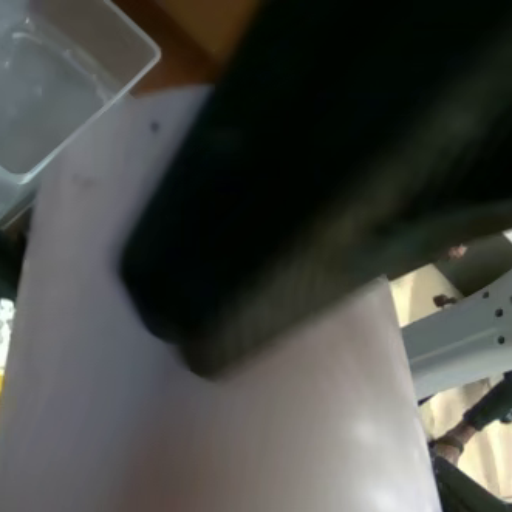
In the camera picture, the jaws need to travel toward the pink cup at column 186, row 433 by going up.
